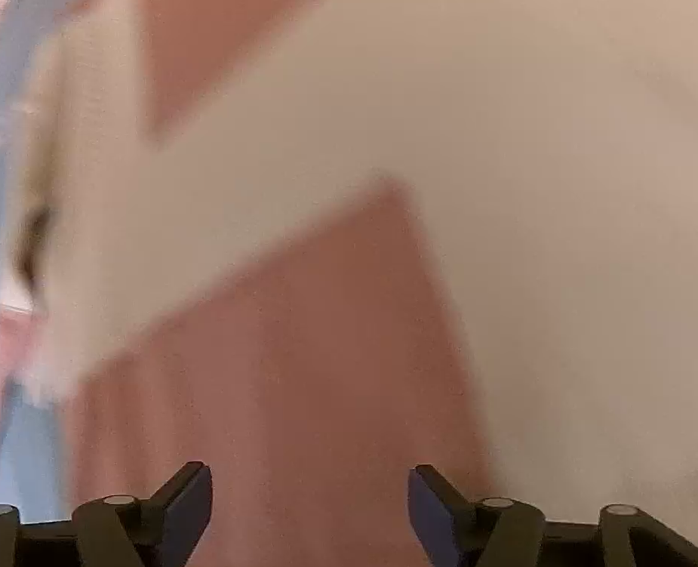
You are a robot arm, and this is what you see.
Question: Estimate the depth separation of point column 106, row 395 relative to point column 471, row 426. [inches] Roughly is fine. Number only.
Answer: 6

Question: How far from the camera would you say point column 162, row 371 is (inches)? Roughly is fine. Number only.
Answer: 11

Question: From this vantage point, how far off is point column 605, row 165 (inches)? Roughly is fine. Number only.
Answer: 6

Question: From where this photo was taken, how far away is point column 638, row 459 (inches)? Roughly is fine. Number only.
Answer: 6

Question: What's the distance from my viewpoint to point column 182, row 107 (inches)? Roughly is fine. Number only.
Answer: 12

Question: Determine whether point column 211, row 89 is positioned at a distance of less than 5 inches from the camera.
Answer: Nope.

